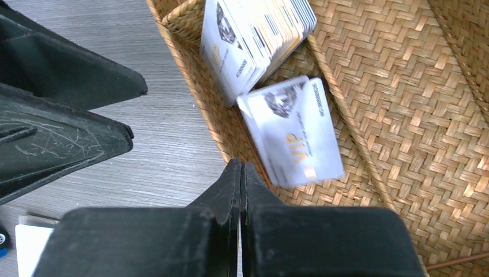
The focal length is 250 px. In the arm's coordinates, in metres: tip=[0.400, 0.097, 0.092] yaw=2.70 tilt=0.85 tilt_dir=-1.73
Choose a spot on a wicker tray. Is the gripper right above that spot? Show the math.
Wicker tray: at (410, 123)
Spot straight below the gripper: (260, 157)
Error right in the picture ≈ 0.110 m
Error up in the picture ≈ 0.027 m
Picture right, in the arm's axes = (cos(yaw), sin(yaw)) = (cos(2.70), sin(2.70)) = (-0.904, 0.427)
Picture up, in the arm's axes = (-sin(yaw), cos(yaw)) = (-0.427, -0.904)
Move = error right · picture right + error up · picture up = 0.110 · (-0.904, 0.427) + 0.027 · (-0.427, -0.904) = (-0.111, 0.023) m
Target = tip + move = (0.400, 0.097) + (-0.111, 0.023) = (0.289, 0.120) m
Length of the move = √((-0.111)² + 0.023²) = 0.113 m
Lined up (within 0.02 m)? 0.113 ≥ 0.02, so no
